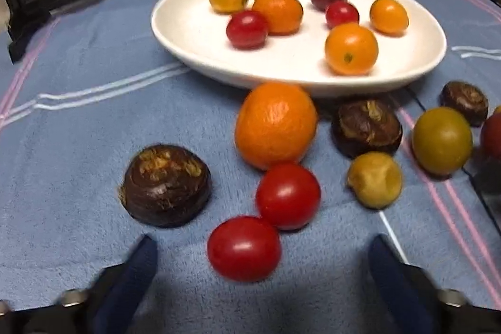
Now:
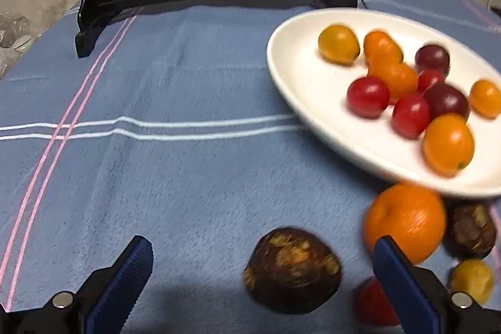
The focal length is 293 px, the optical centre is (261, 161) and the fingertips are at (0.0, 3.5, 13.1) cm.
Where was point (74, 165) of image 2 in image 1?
[5, 143]
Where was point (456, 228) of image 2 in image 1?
[342, 123]
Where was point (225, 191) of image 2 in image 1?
[117, 134]
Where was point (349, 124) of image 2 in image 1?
[231, 56]
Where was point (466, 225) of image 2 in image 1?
[353, 118]
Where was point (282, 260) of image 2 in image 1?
[144, 169]
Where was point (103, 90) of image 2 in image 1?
[30, 82]
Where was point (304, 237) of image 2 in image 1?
[169, 149]
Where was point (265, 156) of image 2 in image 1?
[153, 99]
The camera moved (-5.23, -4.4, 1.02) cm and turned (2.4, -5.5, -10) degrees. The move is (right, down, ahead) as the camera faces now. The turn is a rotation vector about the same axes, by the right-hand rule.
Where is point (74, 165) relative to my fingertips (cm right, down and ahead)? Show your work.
Match in image 1: (5, 143)
Lens distortion: too large to triangulate
Depth ~ 18.1 cm
Right of the camera ~ -13.5 cm
Down from the camera ~ 0.3 cm
From the fingertips = (right, down, depth) - fingertips = (-13.5, 0.3, 18.1) - (0.0, 3.5, 13.1) = (-13.5, -3.2, 5.0) cm
Would closing now pinch that exact spot? no
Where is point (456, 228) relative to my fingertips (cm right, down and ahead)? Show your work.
Match in image 1: (342, 123)
Lens distortion: too large to triangulate
Depth ~ 13.9 cm
Right of the camera ~ 11.2 cm
Down from the camera ~ 3.9 cm
From the fingertips = (right, down, depth) - fingertips = (11.2, 3.9, 13.9) - (0.0, 3.5, 13.1) = (11.2, 0.4, 0.8) cm
Would closing now pinch that exact spot? no
